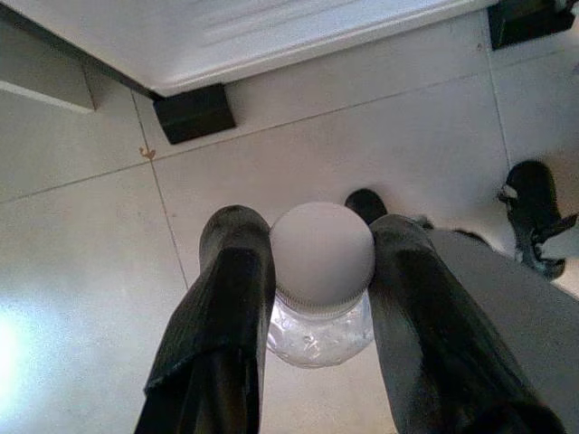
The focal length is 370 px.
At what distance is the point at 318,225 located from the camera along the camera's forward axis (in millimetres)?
91

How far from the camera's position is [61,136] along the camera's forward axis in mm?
637

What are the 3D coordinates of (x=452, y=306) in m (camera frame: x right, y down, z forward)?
(0.028, 0.016, 0.064)

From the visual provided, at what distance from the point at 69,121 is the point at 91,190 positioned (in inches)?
4.83

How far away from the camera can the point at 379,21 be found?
52.4 centimetres

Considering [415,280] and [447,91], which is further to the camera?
[447,91]

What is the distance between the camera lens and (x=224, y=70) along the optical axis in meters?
0.542

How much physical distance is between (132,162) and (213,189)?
0.488 feet

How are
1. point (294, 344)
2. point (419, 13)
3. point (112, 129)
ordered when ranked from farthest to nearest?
point (112, 129) → point (419, 13) → point (294, 344)

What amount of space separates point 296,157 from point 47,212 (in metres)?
0.451

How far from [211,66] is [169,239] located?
0.297 m

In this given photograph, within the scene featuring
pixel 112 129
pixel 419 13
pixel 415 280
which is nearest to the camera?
pixel 415 280

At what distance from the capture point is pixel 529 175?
0.588 metres

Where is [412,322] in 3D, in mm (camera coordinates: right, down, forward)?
(20, 18, 63)

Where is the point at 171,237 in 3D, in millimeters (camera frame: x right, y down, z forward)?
(-212, 39, 646)

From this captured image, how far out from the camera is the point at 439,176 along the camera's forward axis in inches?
23.89

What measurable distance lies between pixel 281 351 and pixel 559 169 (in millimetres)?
650

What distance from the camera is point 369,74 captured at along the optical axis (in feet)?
1.946

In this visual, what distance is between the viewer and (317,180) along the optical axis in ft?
2.035

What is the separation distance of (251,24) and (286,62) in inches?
3.38

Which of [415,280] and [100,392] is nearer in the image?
[415,280]

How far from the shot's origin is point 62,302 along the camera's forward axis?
0.671m

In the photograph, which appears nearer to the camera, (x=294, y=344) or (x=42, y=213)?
(x=294, y=344)
